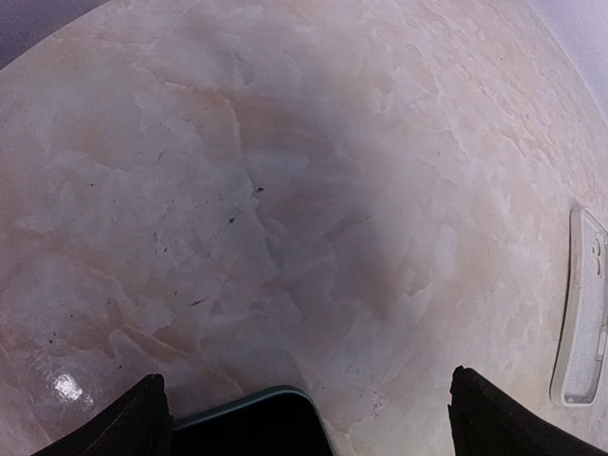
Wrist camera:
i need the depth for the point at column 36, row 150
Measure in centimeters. From where the picture was taken, the point at column 36, row 150 is about 9.7 centimeters away.
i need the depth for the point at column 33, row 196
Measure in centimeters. From where the picture was taken, the point at column 33, row 196 is about 9.5 centimeters away.
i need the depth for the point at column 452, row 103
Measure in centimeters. From where the picture was taken, the point at column 452, row 103 is about 17.4 centimeters away.
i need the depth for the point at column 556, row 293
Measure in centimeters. From where the picture was taken, the point at column 556, row 293 is about 18.2 centimeters away.
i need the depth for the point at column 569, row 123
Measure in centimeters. From where the picture was taken, the point at column 569, row 123 is about 23.8 centimeters away.
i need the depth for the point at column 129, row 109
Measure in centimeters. From where the picture was taken, the point at column 129, row 109 is about 11.3 centimeters away.
